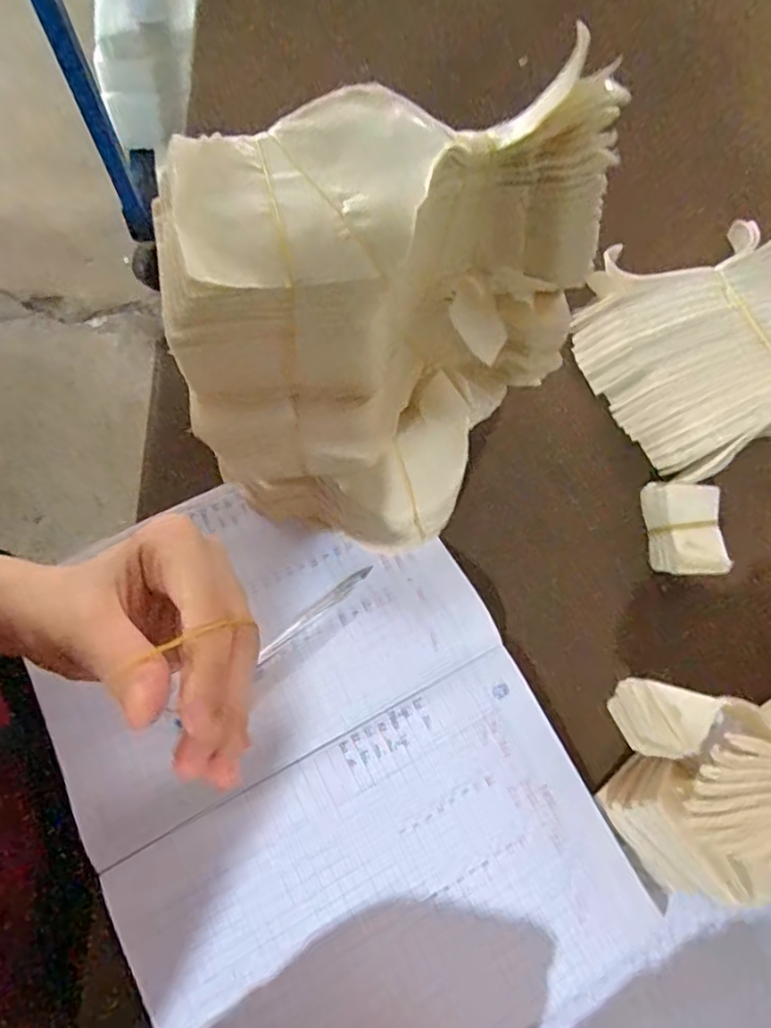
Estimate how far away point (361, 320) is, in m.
0.254
